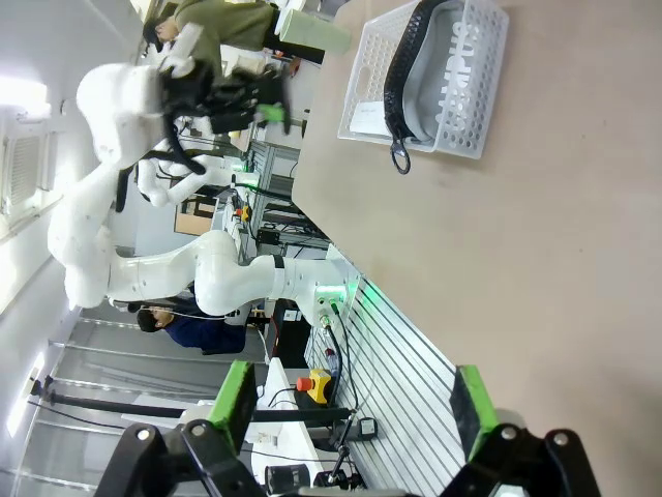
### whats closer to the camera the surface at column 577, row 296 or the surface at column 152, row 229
The surface at column 577, row 296.

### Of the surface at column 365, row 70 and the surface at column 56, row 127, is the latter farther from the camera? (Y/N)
Y.

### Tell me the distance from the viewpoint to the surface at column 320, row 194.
~870 mm.

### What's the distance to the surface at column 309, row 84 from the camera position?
~3603 mm.

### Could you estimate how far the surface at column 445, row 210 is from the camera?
~452 mm.

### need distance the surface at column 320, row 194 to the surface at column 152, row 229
~4000 mm.

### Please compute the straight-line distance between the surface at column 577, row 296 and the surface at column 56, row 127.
~3418 mm.

